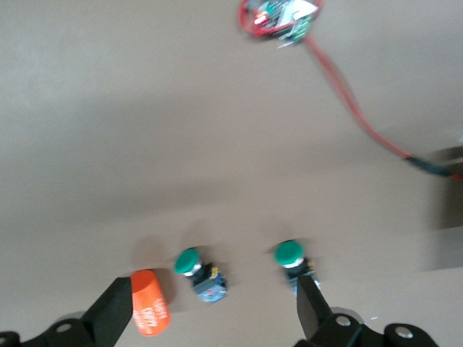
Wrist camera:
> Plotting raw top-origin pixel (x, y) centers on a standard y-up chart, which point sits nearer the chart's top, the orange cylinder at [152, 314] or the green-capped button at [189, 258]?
The orange cylinder.
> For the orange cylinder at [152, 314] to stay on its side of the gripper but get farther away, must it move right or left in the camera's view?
Left.
